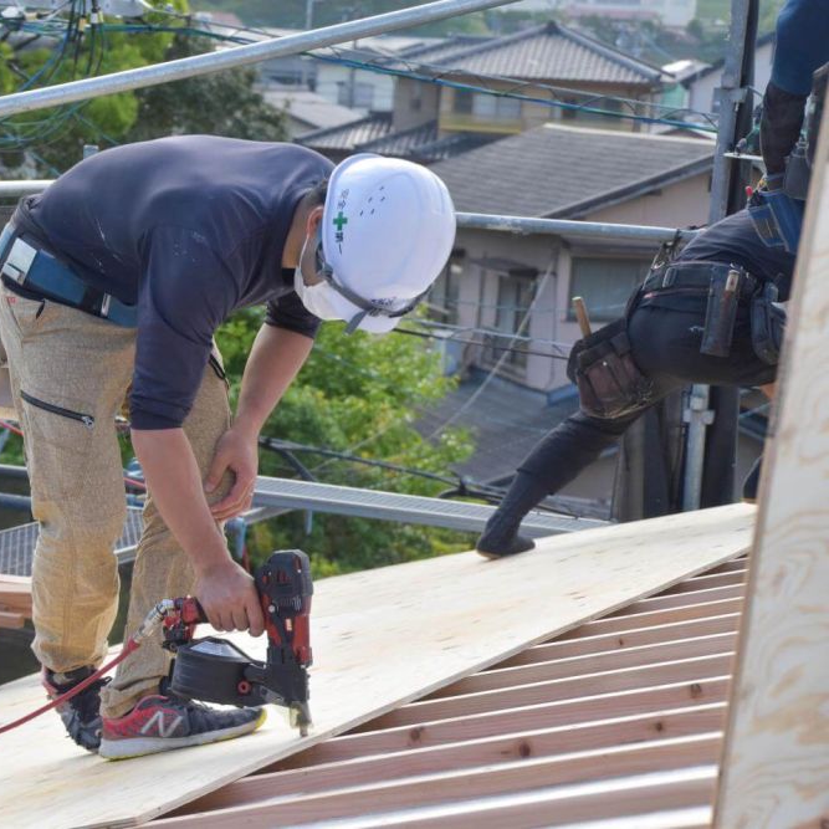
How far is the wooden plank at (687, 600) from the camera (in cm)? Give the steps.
Endpoints: (616, 613), (743, 597)
Actual size: about 31.3 cm
Size in the image = sqrt((743 - 616)^2 + (613 - 597)^2) = 128 px
Focal length: about 2820 px
Depth = focal length * actual size / size in the image = 2820 * 31.3 / 128 = 689.6 cm
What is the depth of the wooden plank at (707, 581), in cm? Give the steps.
Endpoints: (670, 587), (745, 576)
Actual size: about 19.7 cm
Size in the image = sqrt((745 - 670)^2 + (587 - 576)^2) = 76 px
Depth = focal length * actual size / size in the image = 2820 * 19.7 / 76 = 731.0 cm
